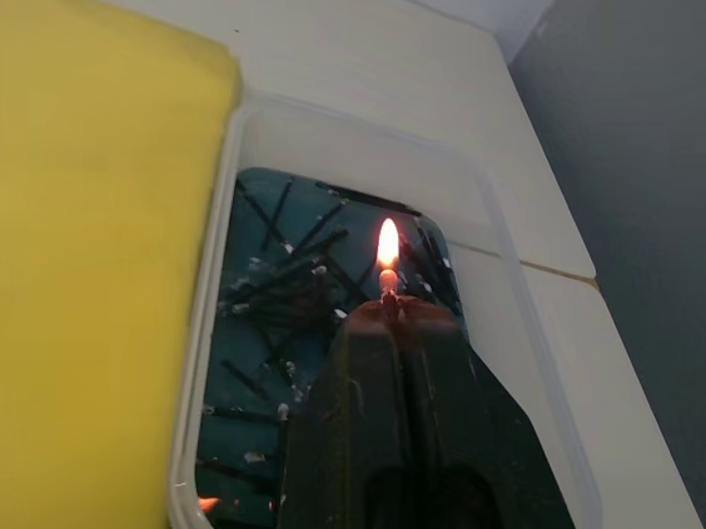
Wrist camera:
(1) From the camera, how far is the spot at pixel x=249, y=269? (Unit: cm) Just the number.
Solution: 23.3
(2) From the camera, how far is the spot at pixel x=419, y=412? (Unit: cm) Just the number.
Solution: 6.6
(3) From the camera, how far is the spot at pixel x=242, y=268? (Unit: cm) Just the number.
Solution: 23.2
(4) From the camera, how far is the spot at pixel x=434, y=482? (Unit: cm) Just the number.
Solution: 6.0
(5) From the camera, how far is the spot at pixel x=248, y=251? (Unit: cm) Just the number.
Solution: 23.9
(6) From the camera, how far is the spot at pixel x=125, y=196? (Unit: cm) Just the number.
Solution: 23.7
